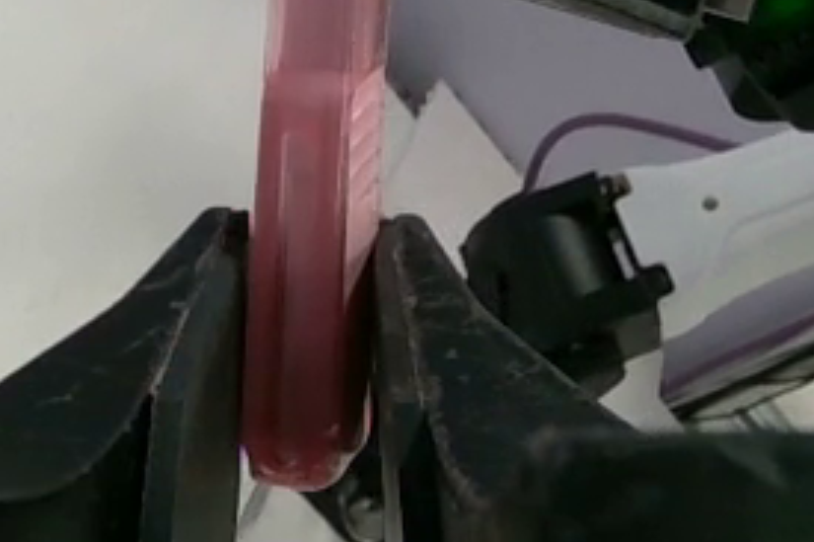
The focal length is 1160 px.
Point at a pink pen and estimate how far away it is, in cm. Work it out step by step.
Position in the image: (327, 57)
Edge pixels: (260, 107), (382, 114)
Span in pixels = sqrt((382 - 260)^2 + (114 - 107)^2) = 122 px
Real span: about 1.4 cm
Distance = focal length * real span / span in pixels = 1160 * 1.4 / 122 = 13.3 cm
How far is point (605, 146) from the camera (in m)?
0.817
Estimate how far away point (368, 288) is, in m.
0.112
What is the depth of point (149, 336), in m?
0.099
